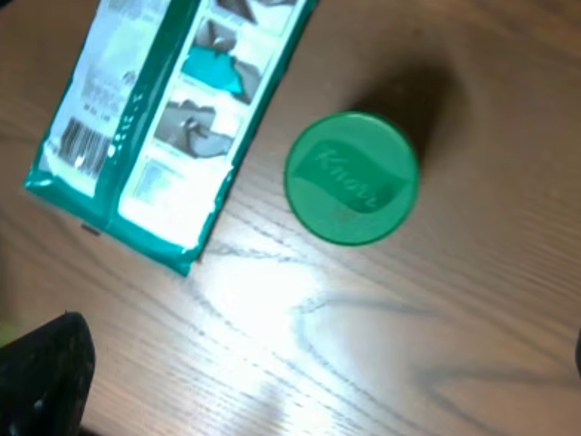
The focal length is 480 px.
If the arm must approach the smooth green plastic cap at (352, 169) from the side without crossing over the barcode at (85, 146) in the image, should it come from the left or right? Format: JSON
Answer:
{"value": "right"}
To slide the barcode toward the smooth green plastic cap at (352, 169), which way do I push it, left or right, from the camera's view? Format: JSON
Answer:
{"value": "right"}
